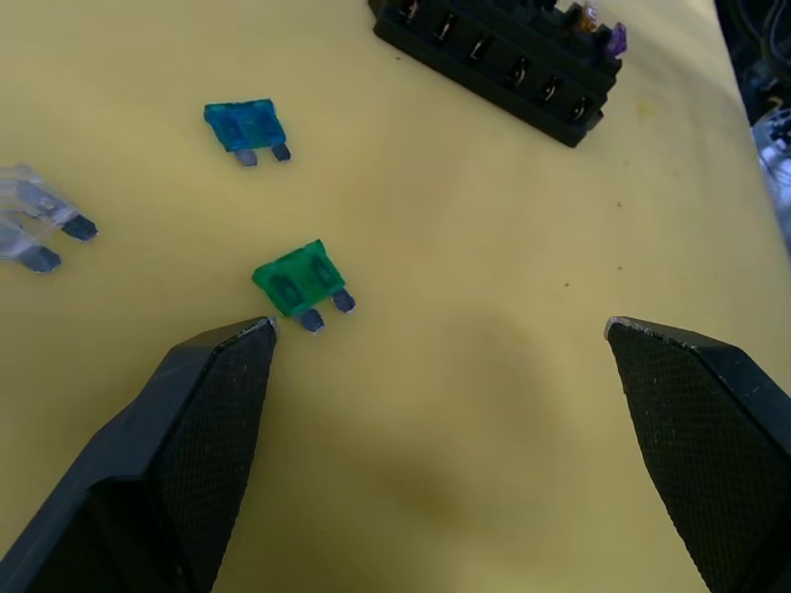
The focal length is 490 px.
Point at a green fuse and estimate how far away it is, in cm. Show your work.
Position in the image: (302, 281)
Endpoints: (284, 256), (323, 322)
Size in pixels = √((323 − 284)² + (322 − 256)²) = 77 px
Physical size ≈ 1.7 cm
Distance from the camera = focal length × physical size / size in pixels = 490 × 1.7 / 77 = 10.8 cm
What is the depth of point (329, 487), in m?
0.093
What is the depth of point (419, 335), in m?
0.120
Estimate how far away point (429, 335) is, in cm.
12.1
